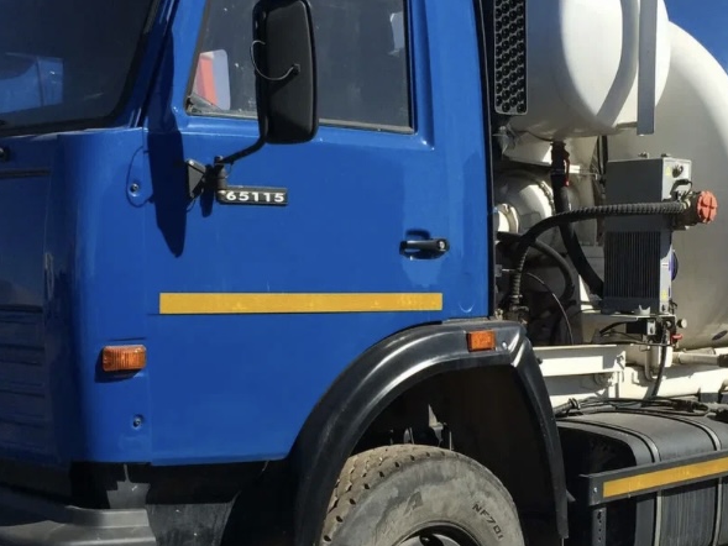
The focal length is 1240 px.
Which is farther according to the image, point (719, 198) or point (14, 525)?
point (719, 198)

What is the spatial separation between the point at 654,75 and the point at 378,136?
1.63 m

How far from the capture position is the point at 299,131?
10.9ft

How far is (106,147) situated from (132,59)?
332 millimetres

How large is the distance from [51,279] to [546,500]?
1897 mm

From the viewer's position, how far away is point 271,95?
3316 mm

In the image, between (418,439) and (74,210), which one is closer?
(74,210)

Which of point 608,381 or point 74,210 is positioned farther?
point 608,381

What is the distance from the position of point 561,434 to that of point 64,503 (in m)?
1.90

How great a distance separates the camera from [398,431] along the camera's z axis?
4.13m

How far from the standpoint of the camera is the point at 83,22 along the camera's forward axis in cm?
365

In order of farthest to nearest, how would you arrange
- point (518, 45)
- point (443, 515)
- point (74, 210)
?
point (518, 45)
point (443, 515)
point (74, 210)

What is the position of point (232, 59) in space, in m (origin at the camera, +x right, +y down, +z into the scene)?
(-0.37, -0.60, 3.54)

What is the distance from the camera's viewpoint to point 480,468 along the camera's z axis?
4016 millimetres

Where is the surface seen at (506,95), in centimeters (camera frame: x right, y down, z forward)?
(52, -64, 449)

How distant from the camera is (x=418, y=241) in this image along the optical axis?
3895 mm

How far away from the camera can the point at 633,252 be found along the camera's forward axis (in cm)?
511

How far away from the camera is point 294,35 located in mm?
3320

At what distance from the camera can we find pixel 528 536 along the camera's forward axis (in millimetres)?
4333

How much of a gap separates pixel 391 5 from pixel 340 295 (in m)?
0.96

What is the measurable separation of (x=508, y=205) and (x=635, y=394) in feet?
3.24

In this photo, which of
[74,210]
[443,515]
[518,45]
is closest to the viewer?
[74,210]

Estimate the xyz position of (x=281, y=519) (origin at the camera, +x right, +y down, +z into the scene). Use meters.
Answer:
(-0.23, 0.70, 3.50)
